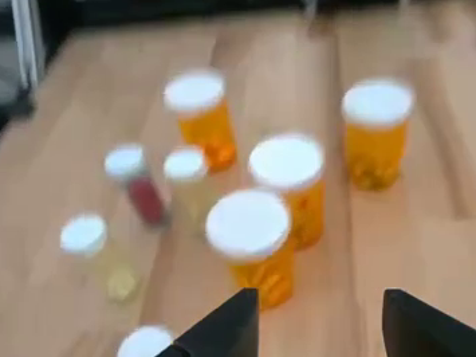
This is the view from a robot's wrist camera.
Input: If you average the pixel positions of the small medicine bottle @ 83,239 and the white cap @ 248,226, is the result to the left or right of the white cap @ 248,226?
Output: left
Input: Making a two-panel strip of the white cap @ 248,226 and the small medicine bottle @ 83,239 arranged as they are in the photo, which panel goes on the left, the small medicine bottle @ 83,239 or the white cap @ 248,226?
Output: the small medicine bottle
